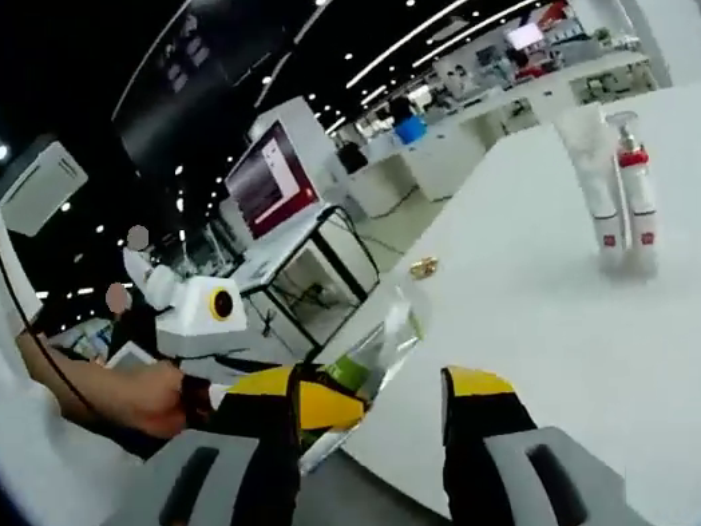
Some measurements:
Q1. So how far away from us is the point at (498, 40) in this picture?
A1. 144.6 inches

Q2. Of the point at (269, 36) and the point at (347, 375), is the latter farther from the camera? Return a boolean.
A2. false

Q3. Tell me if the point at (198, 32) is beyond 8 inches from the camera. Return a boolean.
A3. true

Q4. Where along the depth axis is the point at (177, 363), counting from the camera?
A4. 7.0 inches

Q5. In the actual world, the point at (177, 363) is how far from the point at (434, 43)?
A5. 259.8 inches

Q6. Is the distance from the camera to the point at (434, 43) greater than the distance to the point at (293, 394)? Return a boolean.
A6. true

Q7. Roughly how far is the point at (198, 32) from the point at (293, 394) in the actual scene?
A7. 30.2 inches

